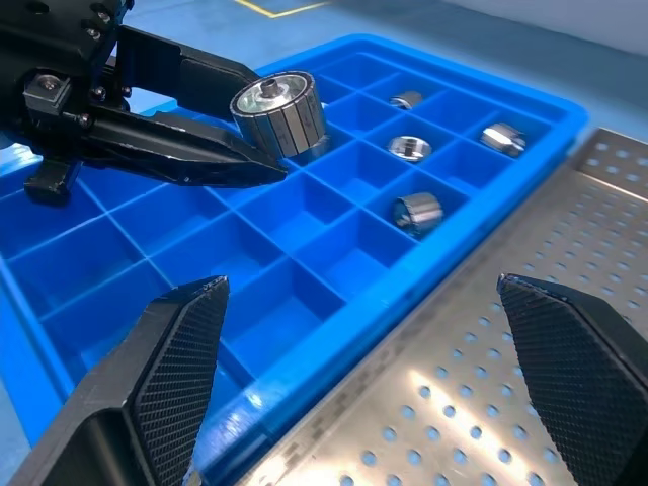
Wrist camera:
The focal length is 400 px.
**Question:** Between the metal roller located at (277, 111) and the perforated silver steel tray located at (432, 410), what's the distance? A rough figure will do.
**Answer:** Approx. 7 in

**Question:** For the metal roller located at (277, 111), is its width over 3 in? (Y/N)
**Answer:** N

